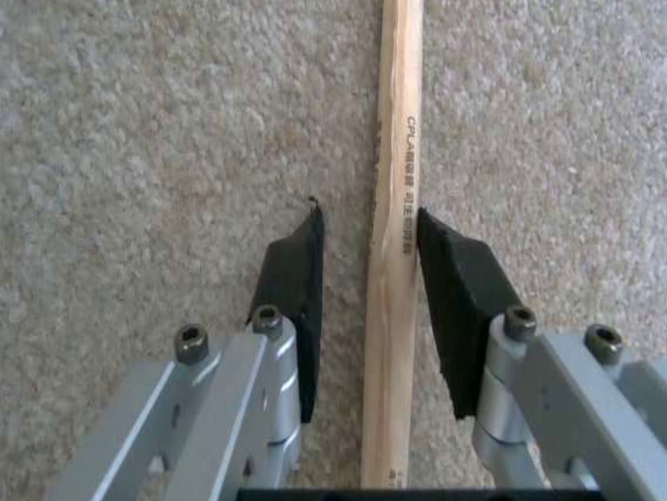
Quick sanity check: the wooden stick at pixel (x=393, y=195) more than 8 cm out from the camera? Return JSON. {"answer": true}
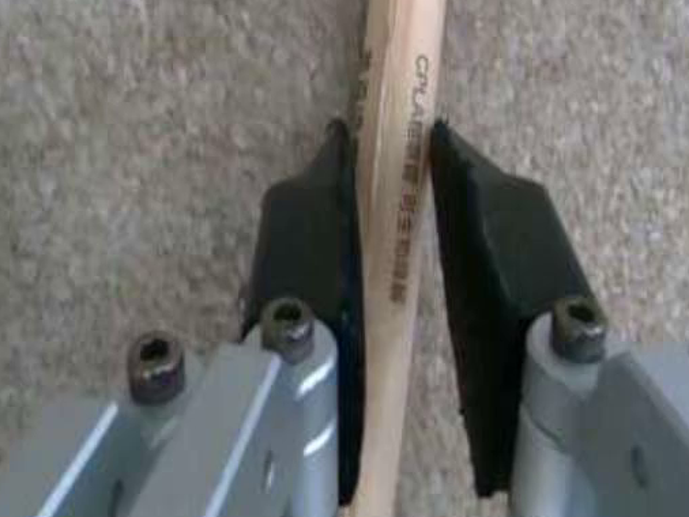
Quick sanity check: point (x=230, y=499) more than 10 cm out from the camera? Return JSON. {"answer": false}
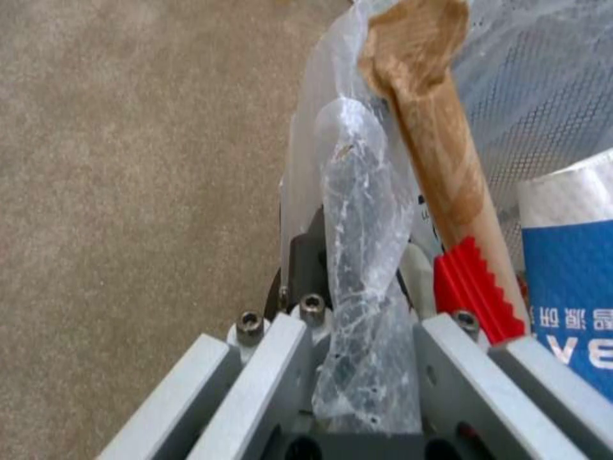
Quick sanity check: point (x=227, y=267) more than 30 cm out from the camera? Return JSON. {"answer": true}
